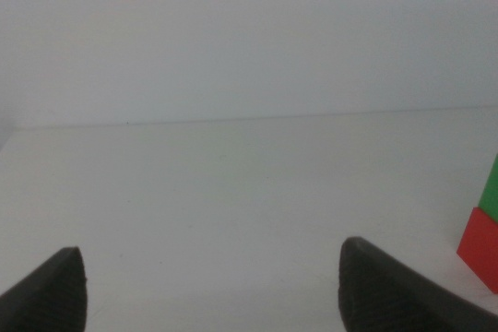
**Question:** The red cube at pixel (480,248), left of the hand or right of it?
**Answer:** My answer: right.

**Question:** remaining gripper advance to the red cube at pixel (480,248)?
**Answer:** 20.3 cm in the pointing direction.

